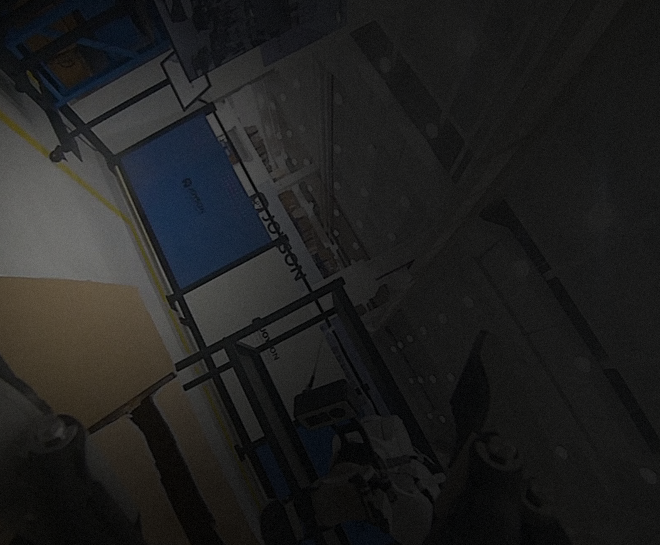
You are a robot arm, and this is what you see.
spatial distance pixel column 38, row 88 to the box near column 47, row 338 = 3.07 metres
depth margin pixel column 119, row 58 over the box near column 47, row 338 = 2.67 metres
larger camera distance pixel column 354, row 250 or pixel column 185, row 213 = pixel column 354, row 250
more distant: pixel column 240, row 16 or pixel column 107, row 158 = pixel column 107, row 158
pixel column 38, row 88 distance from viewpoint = 2.49 metres
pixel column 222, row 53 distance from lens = 2.77 metres
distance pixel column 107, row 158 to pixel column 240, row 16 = 1.84 metres
